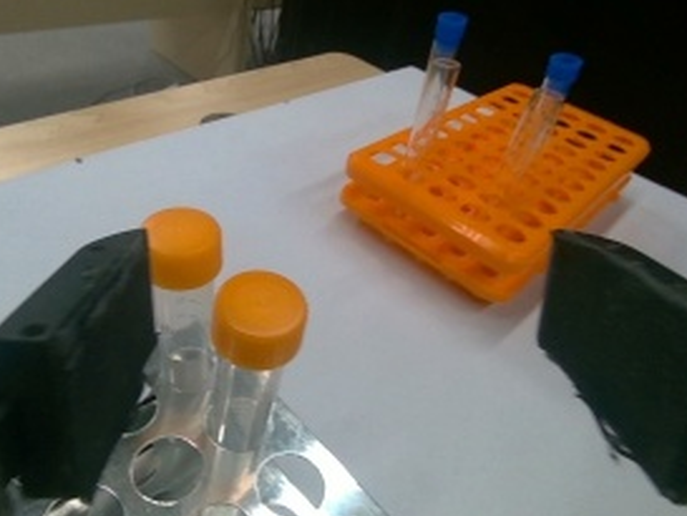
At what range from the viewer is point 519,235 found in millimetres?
314

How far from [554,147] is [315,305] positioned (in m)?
0.23

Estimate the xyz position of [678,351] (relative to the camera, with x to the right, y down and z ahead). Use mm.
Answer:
(42, 12, 74)

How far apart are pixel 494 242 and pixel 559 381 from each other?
8.1 centimetres

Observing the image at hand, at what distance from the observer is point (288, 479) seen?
146 mm

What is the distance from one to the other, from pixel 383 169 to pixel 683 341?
0.27 m

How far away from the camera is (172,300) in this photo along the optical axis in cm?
13.3

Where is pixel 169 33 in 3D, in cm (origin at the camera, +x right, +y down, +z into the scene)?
(-60.7, -78.2, 184.6)

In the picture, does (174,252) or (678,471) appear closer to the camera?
(678,471)

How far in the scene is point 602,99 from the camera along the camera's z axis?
1064 millimetres

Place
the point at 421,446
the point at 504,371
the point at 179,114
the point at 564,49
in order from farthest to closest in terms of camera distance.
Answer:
the point at 564,49 → the point at 179,114 → the point at 504,371 → the point at 421,446

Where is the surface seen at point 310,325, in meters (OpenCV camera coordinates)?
(-0.018, 0.036, 0.290)

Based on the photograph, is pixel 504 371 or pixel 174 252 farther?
pixel 504 371

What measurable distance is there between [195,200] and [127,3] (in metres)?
1.41

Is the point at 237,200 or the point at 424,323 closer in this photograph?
the point at 424,323

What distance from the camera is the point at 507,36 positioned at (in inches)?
45.56

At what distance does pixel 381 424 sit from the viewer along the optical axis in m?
0.25

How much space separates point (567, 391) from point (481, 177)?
0.14 meters

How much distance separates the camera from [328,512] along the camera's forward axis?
5.60 inches

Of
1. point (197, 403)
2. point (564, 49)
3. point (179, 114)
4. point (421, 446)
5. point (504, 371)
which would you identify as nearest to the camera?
point (197, 403)

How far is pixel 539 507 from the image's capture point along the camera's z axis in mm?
240

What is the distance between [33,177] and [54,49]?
5.007ft

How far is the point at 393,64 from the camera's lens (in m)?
1.39
